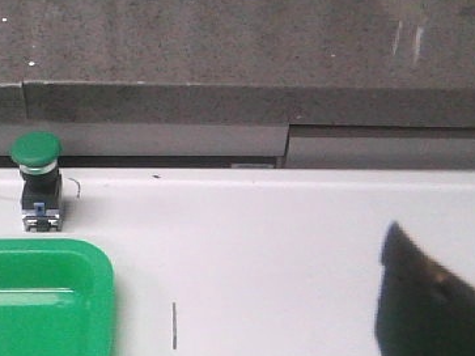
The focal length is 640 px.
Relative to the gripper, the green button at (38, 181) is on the left.
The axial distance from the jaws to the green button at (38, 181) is 350 mm.
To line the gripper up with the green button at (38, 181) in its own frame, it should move 95 mm left and 143 mm down.
